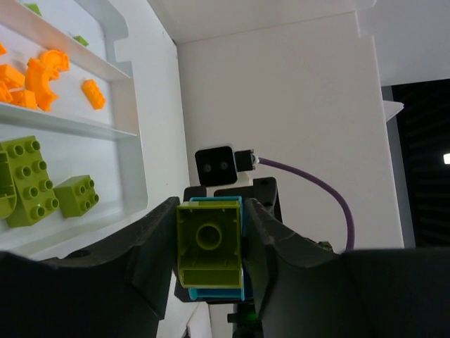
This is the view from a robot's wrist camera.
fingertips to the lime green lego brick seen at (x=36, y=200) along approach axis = 3.4cm.
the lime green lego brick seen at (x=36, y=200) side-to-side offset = Left 14.0cm.
